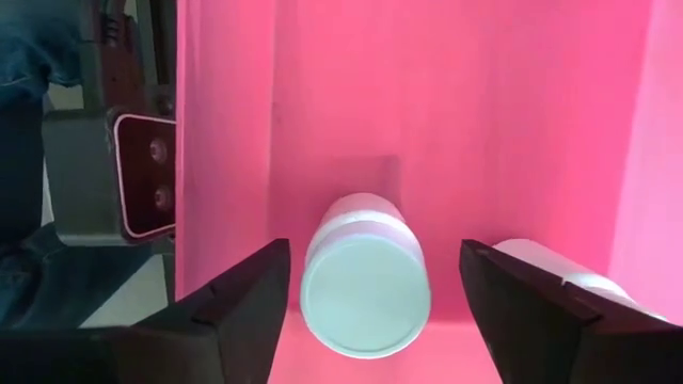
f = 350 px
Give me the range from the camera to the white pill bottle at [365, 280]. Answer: Looks like 9.7 centimetres.
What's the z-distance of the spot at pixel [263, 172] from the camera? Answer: Roughly 16.1 centimetres.
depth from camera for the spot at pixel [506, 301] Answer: Roughly 8.0 centimetres.
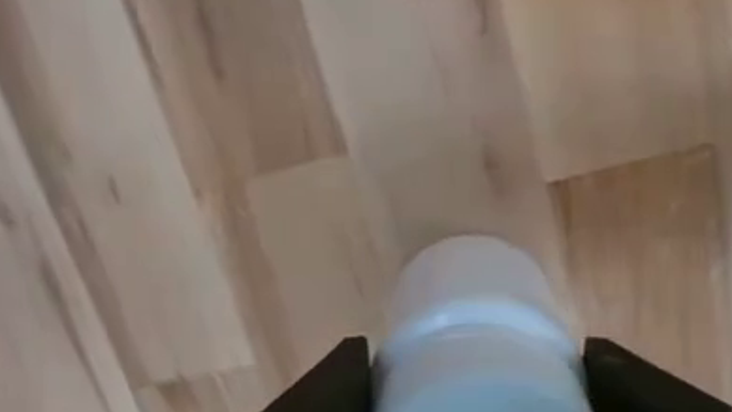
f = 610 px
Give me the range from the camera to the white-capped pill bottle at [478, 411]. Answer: Looks like 7.8 centimetres.
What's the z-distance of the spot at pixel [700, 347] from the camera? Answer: Roughly 13.7 centimetres.
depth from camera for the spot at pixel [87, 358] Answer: Roughly 18.7 centimetres.
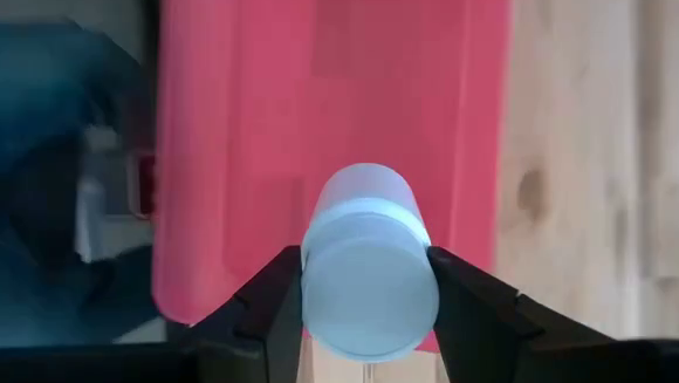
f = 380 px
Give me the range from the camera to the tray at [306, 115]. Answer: Looks like 27.0 centimetres.
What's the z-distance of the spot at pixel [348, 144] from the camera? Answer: Roughly 26.7 centimetres.
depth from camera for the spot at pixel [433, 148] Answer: Roughly 26.0 centimetres.
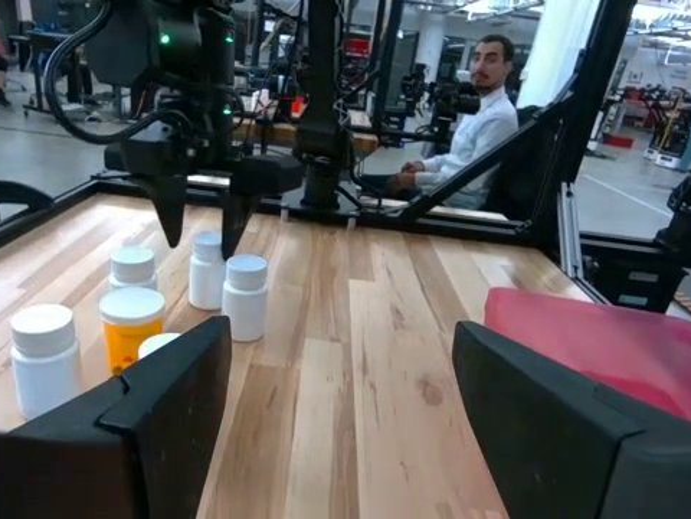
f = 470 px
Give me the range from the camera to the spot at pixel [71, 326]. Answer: Looks like 28.9 centimetres.
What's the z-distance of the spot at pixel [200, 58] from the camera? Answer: Roughly 36.2 centimetres.
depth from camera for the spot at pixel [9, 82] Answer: Roughly 419.1 centimetres.
